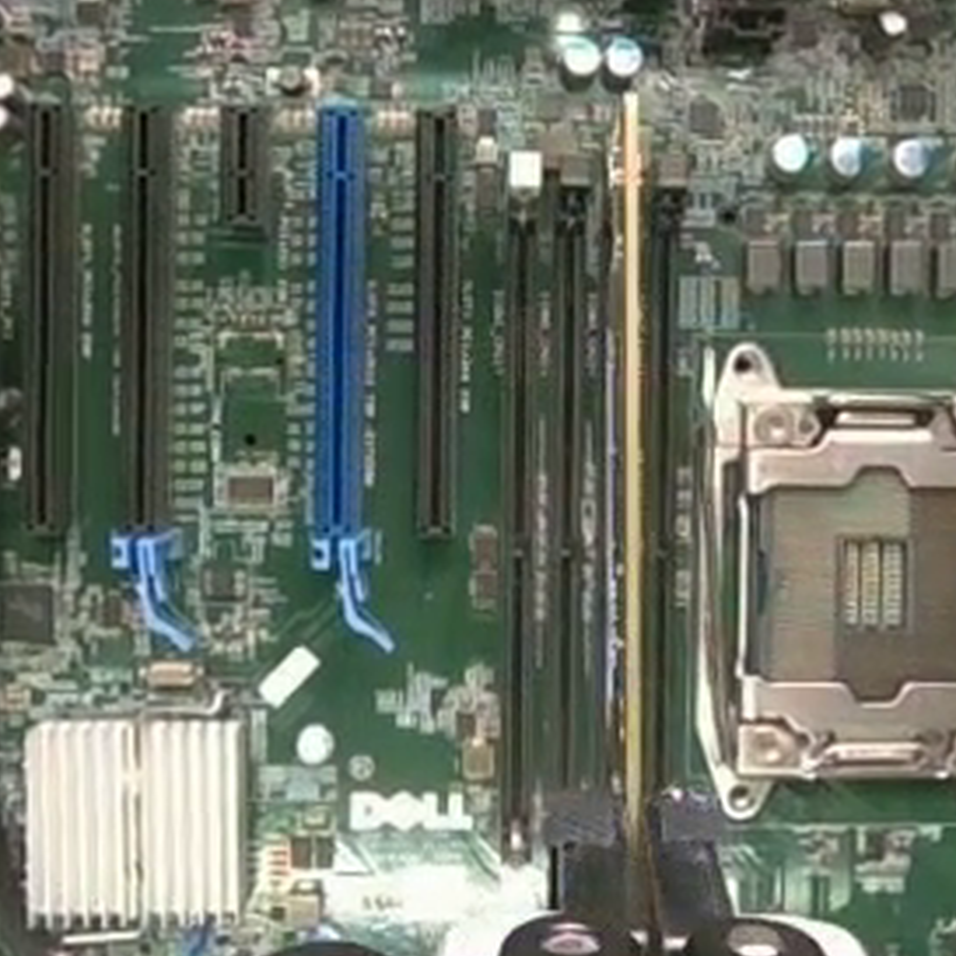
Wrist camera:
**Question:** In the image, is the silver finned heatsink down or up with respect to the open metal processor socket?
**Answer:** Down

**Question:** Moving the silver finned heatsink horizontally to reach the open metal processor socket: right or left?
**Answer:** Right

**Question:** The silver finned heatsink wider than 26 millimetres? Reply YES or NO.
**Answer:** YES

